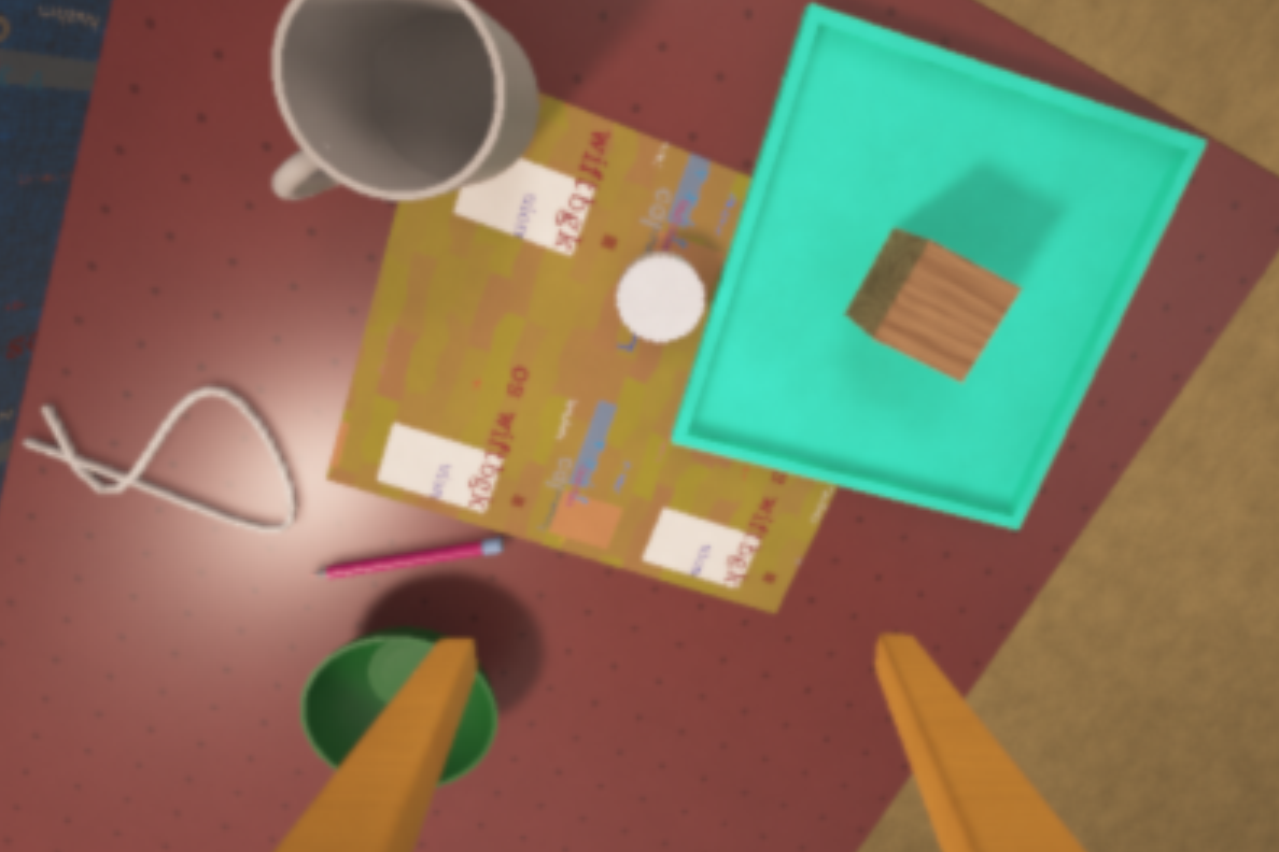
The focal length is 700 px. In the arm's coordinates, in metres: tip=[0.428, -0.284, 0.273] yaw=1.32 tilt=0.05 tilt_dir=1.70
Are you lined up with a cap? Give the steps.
Cap: pixel (660, 295)
Spot straight below the gripper: (651, 280)
Error right in the image ≈ 0.004 m
Error up in the image ≈ -0.009 m
Image right, in the arm's axes = (cos(yaw), sin(yaw)) = (cos(1.32), sin(1.32)) = (0.248, 0.969)
Image up, in the arm's axes = (-sin(yaw), cos(yaw)) = (-0.969, 0.248)
Move = error right × image right + error up × image up = 0.004 × (0.248, 0.969) + (-0.009) × (-0.969, 0.248) = (0.010, 0.002) m
New position = tip + move = (0.428, -0.284) + (0.010, 0.002) = (0.438, -0.282) m
Distance to move = √(0.010² + 0.002²) = 0.010 m
Lined up (within 0.02 m)? 0.010 < 0.02, so yes
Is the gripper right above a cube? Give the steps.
Cube: pixel (931, 304)
Spot straight below the gripper: (651, 280)
Error right in the image ≈ 0.142 m
Error up in the image ≈ -0.007 m
Image right, in the arm's axes = (cos(yaw), sin(yaw)) = (cos(1.32), sin(1.32)) = (0.248, 0.969)
Image up, in the arm's axes = (-sin(yaw), cos(yaw)) = (-0.969, 0.248)
Move = error right × image right + error up × image up = 0.142 × (0.248, 0.969) + (-0.007) × (-0.969, 0.248) = (0.042, 0.136) m
New position = tip + move = (0.428, -0.284) + (0.042, 0.136) = (0.470, -0.148) m
Distance to move = √(0.042² + 0.136²) = 0.142 m
Lined up (within 0.02 m)? 0.142 ≥ 0.02, so no
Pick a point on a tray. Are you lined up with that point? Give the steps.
Tray: pixel (967, 188)
Spot straight below the gripper: (651, 280)
Error right in the image ≈ 0.180 m
Error up in the image ≈ 0.047 m
Image right, in the arm's axes = (cos(yaw), sin(yaw)) = (cos(1.32), sin(1.32)) = (0.248, 0.969)
Image up, in the arm's axes = (-sin(yaw), cos(yaw)) = (-0.969, 0.248)
Move = error right × image right + error up × image up = 0.180 × (0.248, 0.969) + 0.047 × (-0.969, 0.248) = (-0.001, 0.186) m
New position = tip + move = (0.428, -0.284) + (-0.001, 0.186) = (0.427, -0.098) m
Distance to move = √((-0.001)² + 0.186²) = 0.186 m
Lined up (within 0.02 m)? 0.186 ≥ 0.02, so no
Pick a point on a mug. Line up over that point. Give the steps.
Mug: pixel (395, 85)
Spot straight below the gripper: (651, 280)
Error right in the image ≈ -0.132 m
Error up in the image ≈ 0.100 m
Image right, in the arm's axes = (cos(yaw), sin(yaw)) = (cos(1.32), sin(1.32)) = (0.248, 0.969)
Image up, in the arm's axes = (-sin(yaw), cos(yaw)) = (-0.969, 0.248)
Move = error right × image right + error up × image up = -0.132 × (0.248, 0.969) + 0.100 × (-0.969, 0.248) = (-0.130, -0.103) m
New position = tip + move = (0.428, -0.284) + (-0.130, -0.103) = (0.298, -0.387) m
Distance to move = √((-0.130)² + (-0.103)²) = 0.166 m
Already lined up (within 0.02 m)? 0.166 ≥ 0.02, so no
